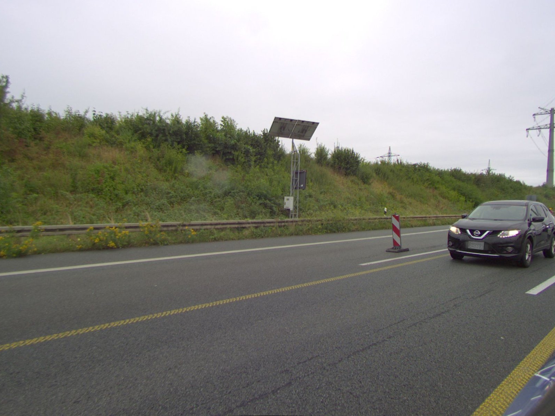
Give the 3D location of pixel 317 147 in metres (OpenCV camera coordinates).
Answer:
(4.11, -6.00, 35.59)

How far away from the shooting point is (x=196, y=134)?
23.8 m

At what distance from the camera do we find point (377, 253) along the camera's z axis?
10.7 metres

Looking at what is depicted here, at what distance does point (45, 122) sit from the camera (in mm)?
18309

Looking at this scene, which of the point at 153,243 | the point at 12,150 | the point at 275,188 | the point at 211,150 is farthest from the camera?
the point at 211,150

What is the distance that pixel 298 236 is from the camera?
15.7 m

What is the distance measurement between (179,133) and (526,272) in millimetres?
20310

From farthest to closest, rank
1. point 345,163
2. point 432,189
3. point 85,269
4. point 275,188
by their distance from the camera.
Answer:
point 432,189
point 345,163
point 275,188
point 85,269

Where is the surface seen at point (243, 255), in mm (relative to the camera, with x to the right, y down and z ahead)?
(-958, 1300, 9734)

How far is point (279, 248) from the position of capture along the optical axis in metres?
11.6

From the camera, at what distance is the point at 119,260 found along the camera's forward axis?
8766mm

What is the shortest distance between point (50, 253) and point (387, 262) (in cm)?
932

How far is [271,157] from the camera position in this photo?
27.5m

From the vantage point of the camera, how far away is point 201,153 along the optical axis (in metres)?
24.1

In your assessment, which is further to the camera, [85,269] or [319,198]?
[319,198]

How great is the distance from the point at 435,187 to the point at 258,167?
28.8 metres

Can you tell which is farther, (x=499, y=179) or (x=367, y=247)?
(x=499, y=179)

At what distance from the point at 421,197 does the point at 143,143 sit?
31398mm

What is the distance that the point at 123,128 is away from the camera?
2123 centimetres

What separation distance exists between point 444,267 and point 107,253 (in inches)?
355

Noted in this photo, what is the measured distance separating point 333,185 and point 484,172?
4848 centimetres

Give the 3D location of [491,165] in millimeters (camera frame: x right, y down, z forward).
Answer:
(44598, -8452, 72789)
